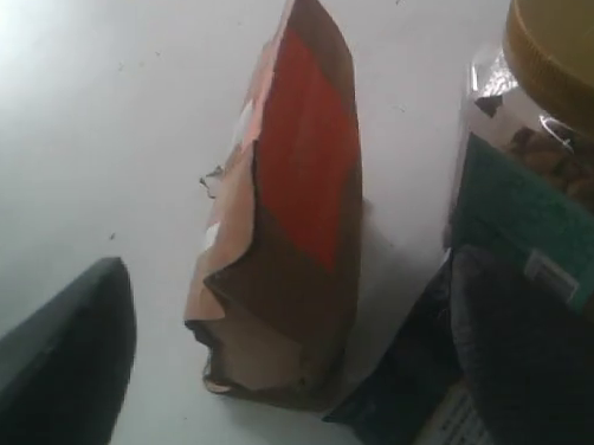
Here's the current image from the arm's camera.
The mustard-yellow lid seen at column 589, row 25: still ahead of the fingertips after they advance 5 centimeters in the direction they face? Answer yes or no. yes
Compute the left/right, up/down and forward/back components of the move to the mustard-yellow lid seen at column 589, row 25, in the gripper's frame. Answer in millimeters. 93 millimeters right / 44 millimeters up / 76 millimeters forward
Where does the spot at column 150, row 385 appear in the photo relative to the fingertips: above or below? below
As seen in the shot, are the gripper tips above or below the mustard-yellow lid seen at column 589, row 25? below
